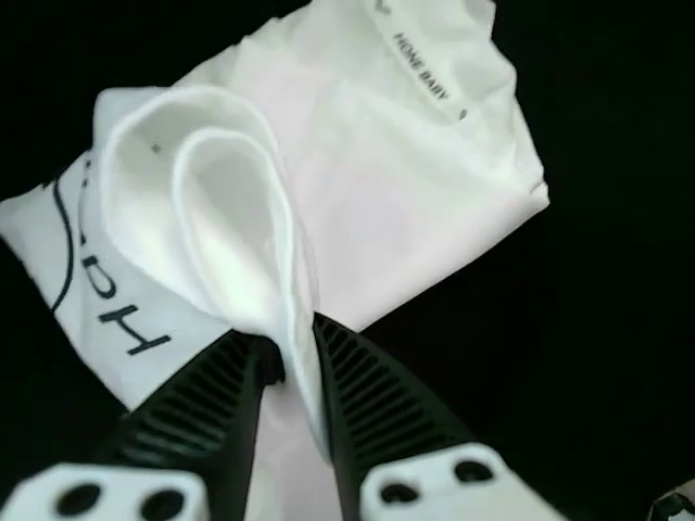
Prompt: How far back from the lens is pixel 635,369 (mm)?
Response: 212 millimeters

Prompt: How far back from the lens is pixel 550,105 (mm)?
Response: 210 millimeters

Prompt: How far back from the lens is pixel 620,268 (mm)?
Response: 211 millimeters

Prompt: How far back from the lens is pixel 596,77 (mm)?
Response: 208 millimeters

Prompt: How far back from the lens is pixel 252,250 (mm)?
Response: 116 millimeters

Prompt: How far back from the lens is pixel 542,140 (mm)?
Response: 210 millimeters

